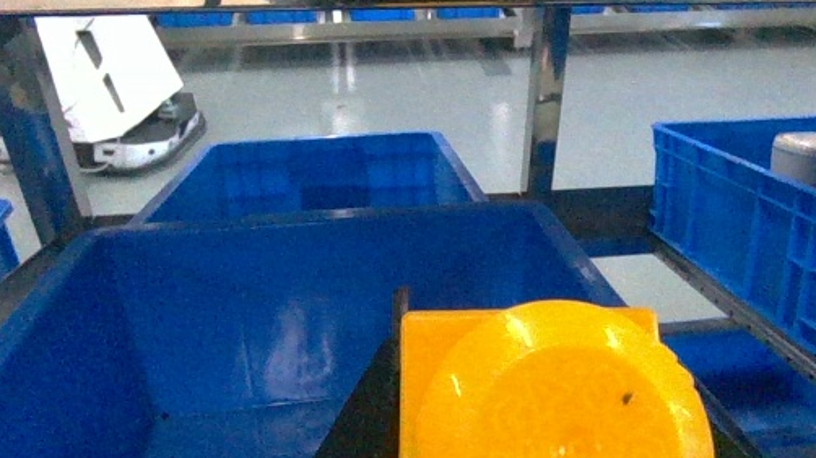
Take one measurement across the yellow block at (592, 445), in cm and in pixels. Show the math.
Physical span: about 3.1 cm
Edges: (400, 445), (712, 445)
Apparent span = 712 - 400 = 312 px
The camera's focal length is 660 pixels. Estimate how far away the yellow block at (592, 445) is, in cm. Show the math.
Distance = focal length * physical span / apparent span = 660 * 3.1 / 312 = 6.6 cm
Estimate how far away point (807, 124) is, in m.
0.994
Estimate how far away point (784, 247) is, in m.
0.693
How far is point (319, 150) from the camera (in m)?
0.958
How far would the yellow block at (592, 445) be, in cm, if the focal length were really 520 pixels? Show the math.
Distance = focal length * physical span / apparent span = 520 * 3.1 / 312 = 5.2 cm
